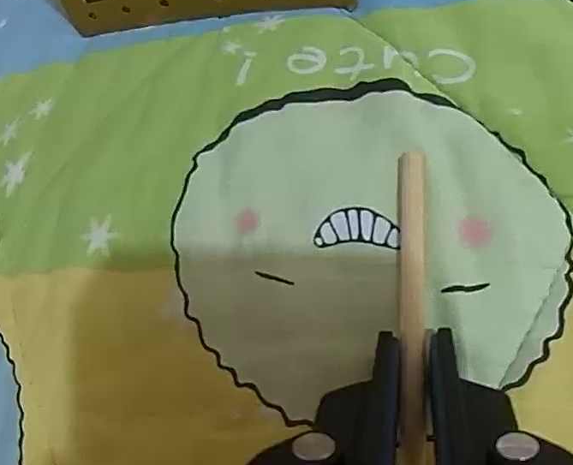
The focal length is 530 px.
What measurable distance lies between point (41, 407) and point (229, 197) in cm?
8.8

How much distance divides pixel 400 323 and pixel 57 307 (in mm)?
107

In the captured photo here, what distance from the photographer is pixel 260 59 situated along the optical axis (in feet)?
0.636

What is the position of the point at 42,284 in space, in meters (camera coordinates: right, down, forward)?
(-0.084, 0.018, 0.165)

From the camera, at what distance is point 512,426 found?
0.084 m

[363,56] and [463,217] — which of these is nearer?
[463,217]

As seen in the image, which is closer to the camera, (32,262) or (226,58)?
(32,262)

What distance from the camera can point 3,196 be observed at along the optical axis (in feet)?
0.641

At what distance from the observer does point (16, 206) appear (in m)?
0.190

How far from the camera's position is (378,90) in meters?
0.169

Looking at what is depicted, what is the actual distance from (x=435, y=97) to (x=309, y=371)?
0.311 ft

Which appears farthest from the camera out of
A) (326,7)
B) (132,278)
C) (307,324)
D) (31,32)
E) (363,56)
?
(31,32)

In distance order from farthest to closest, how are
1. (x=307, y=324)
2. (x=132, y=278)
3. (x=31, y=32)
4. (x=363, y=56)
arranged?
1. (x=31, y=32)
2. (x=363, y=56)
3. (x=132, y=278)
4. (x=307, y=324)

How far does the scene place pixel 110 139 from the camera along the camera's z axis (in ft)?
0.631

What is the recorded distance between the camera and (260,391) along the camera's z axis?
12.9 centimetres

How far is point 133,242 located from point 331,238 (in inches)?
2.51

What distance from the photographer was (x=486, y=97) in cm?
15.6

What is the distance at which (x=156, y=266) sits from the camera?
0.511 feet

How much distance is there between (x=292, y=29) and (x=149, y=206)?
92 mm

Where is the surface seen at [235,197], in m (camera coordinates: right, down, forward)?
(-0.015, -0.010, 0.160)

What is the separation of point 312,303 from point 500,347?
49mm

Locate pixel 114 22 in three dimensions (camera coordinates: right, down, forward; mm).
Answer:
(-90, -101, 240)

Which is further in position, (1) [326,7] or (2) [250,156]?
(1) [326,7]
